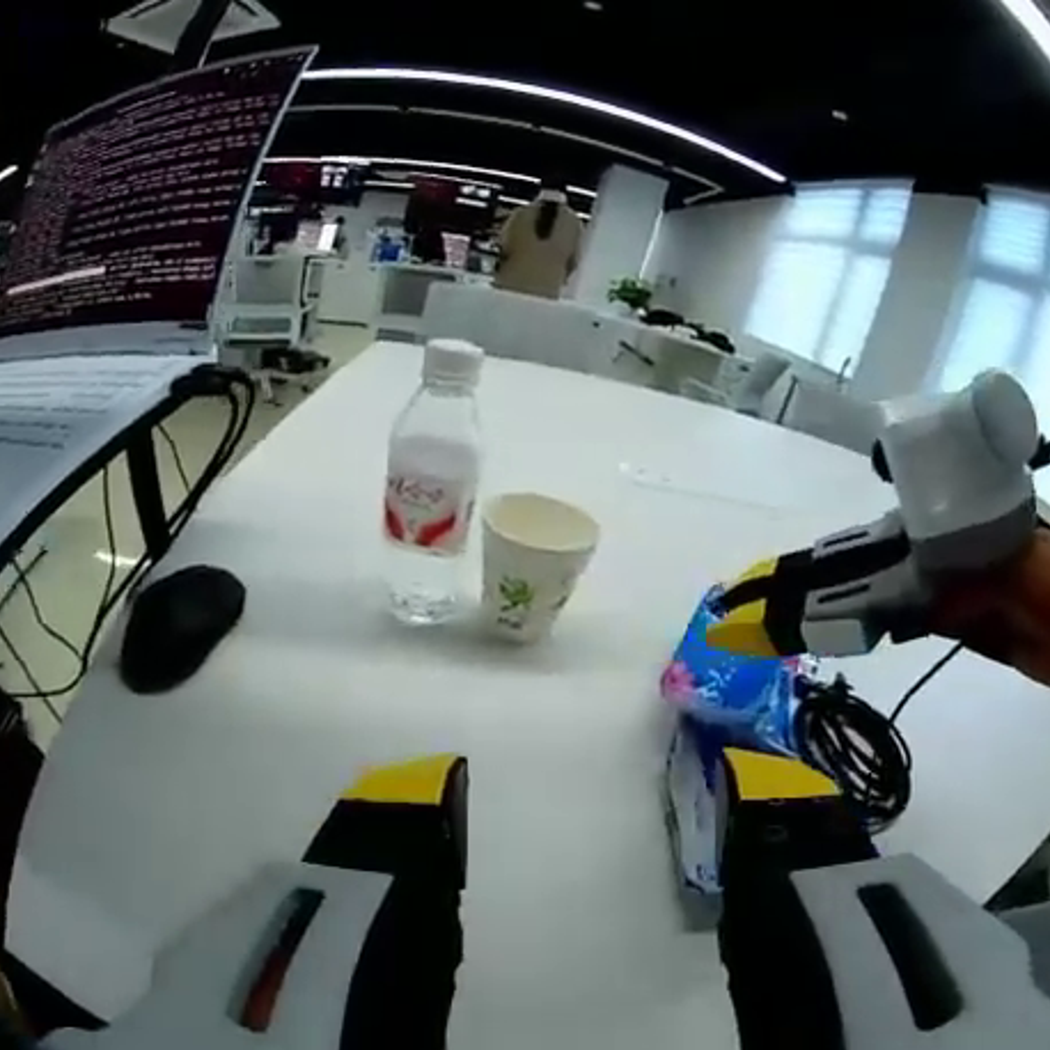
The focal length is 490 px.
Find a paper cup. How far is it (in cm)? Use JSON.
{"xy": [539, 590], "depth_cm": 28.4}
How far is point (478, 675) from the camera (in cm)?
27.8
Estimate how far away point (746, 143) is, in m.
3.180
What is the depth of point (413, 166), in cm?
406.6
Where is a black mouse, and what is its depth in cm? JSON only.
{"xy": [182, 613], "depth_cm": 20.4}
